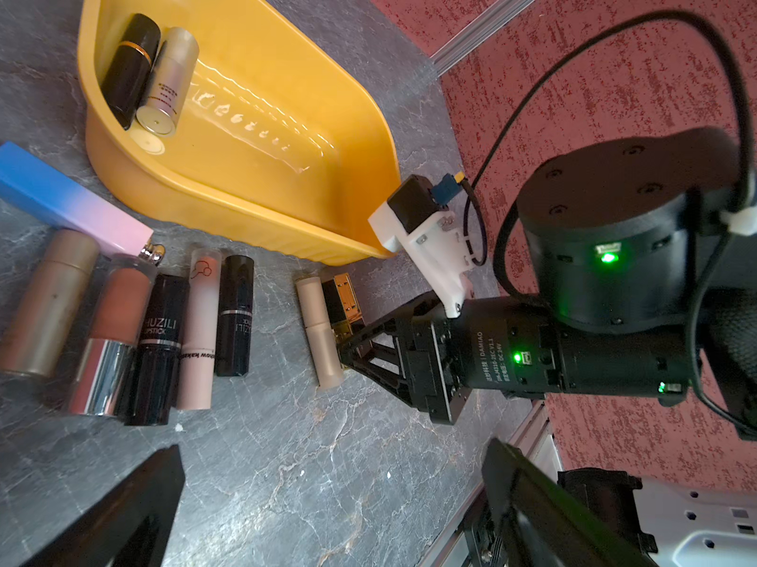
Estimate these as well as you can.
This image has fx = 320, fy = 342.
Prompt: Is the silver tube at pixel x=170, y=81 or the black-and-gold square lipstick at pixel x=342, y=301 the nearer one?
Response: silver tube

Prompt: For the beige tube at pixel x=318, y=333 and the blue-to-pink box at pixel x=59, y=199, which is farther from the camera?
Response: beige tube

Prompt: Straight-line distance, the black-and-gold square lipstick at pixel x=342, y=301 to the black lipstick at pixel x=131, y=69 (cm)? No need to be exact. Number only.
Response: 21

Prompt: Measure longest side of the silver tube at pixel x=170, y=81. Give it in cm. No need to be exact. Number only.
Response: 8

